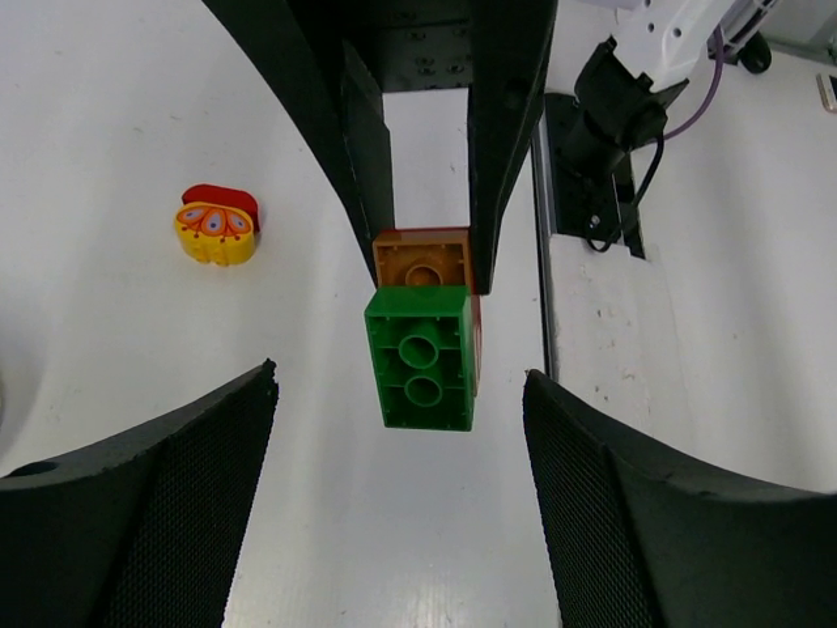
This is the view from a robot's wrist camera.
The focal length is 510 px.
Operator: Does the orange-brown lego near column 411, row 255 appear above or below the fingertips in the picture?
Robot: The orange-brown lego near column 411, row 255 appears above the fingertips in the picture.
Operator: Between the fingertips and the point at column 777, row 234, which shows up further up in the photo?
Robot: In the photo, the point at column 777, row 234 appears further up.
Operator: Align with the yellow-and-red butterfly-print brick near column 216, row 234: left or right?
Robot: The yellow-and-red butterfly-print brick near column 216, row 234? left.
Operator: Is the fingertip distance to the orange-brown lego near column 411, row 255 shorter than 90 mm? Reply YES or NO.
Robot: YES
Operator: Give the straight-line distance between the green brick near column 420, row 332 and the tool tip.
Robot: Estimated at 19 mm.
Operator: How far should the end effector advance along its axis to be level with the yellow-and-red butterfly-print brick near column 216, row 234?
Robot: Around 238 mm to go.
